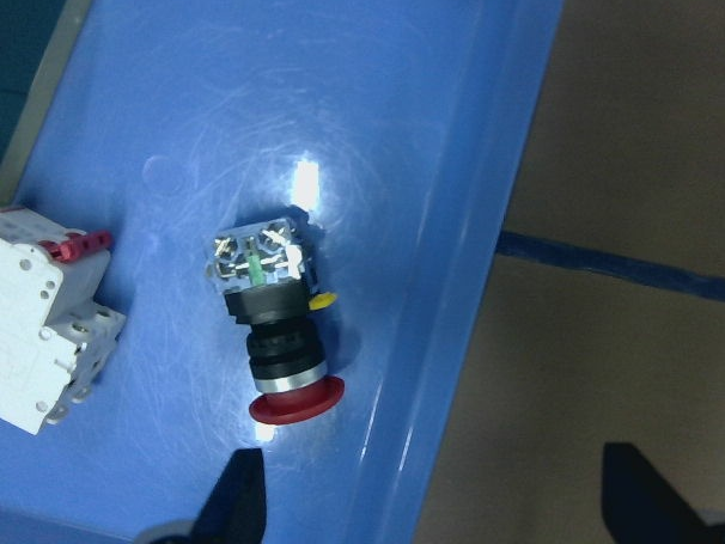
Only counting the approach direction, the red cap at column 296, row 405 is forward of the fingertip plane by 4.1 centimetres.
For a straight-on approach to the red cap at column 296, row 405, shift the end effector 4.5 centimetres to the left and 0.0 centimetres up.
